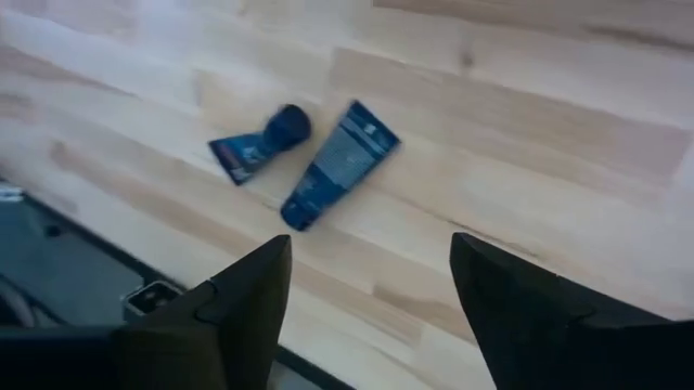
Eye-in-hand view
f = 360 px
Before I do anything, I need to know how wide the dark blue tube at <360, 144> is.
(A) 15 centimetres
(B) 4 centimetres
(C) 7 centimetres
(B)
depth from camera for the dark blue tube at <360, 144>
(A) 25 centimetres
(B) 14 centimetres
(A)
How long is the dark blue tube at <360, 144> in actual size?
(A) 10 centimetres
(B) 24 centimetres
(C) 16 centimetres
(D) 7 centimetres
(A)
